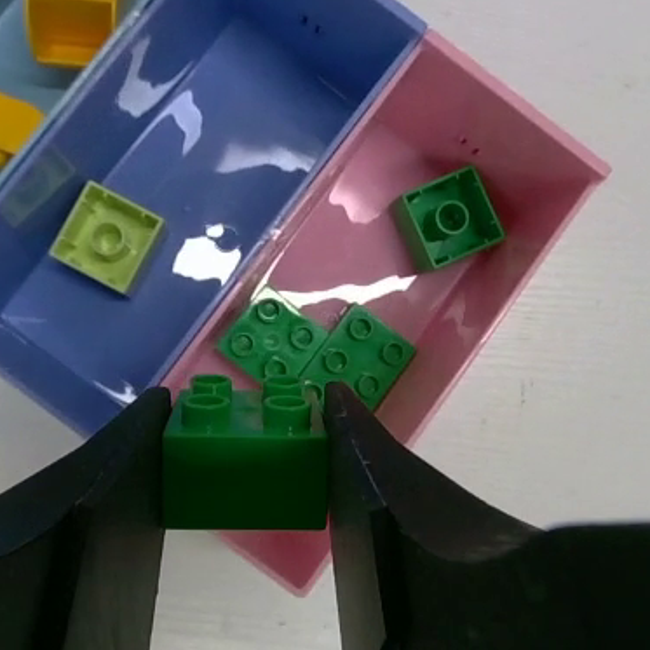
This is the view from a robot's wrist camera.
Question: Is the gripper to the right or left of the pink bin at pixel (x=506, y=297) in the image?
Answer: left

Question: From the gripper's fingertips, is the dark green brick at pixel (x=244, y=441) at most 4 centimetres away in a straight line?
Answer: yep

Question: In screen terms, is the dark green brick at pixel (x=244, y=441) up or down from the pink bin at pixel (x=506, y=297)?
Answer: down

